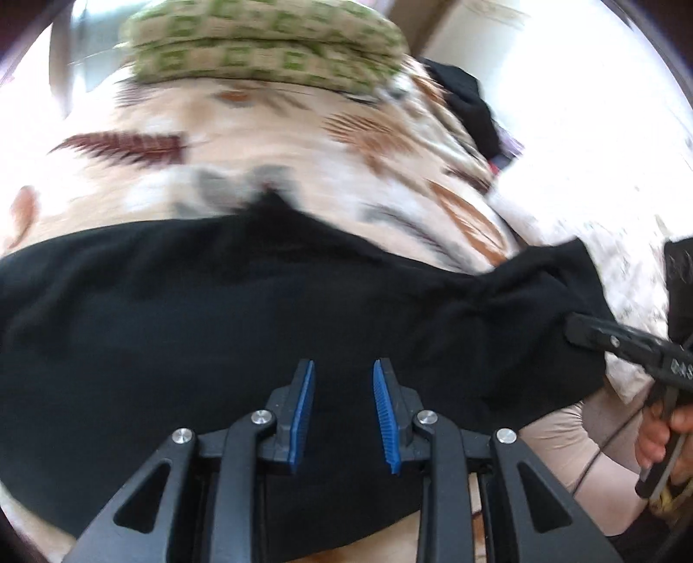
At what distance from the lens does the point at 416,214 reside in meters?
0.269

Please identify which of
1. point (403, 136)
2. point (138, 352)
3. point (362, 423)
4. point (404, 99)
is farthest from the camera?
point (404, 99)

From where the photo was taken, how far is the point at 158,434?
9.6cm

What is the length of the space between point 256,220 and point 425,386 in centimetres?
15.9

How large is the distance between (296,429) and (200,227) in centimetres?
13.7

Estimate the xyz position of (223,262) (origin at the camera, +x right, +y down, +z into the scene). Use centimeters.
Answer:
(-7.3, -2.2, 15.1)

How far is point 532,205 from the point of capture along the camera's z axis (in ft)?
0.974

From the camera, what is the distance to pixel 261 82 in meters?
0.300

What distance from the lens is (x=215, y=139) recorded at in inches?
8.21

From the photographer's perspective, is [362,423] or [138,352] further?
[362,423]

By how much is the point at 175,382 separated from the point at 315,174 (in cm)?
21.3

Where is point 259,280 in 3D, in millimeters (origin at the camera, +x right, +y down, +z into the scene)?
(-51, -11, 158)

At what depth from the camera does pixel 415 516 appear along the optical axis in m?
0.128

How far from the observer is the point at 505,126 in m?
0.416

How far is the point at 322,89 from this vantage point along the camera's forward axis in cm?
35.3

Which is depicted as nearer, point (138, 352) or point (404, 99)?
point (138, 352)

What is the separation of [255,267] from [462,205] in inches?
11.81

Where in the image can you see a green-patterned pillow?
(269, 48)
